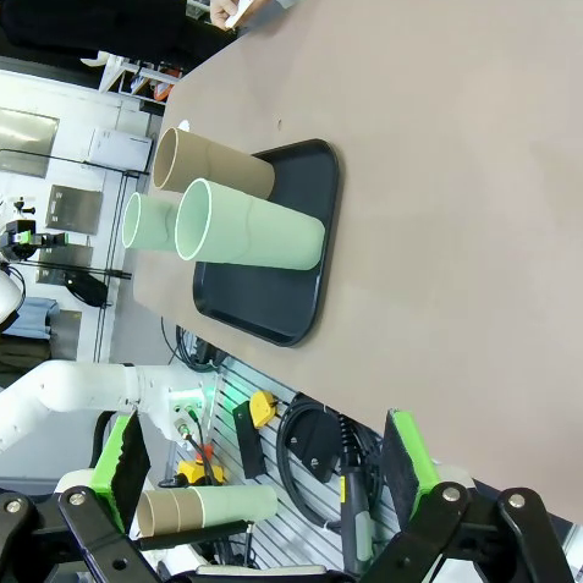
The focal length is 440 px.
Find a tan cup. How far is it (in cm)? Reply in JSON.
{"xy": [186, 155], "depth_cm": 53.2}
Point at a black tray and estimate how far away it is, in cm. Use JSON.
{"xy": [270, 302], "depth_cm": 59.7}
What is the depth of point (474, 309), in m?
0.34
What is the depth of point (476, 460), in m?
0.32
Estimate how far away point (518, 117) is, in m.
0.31
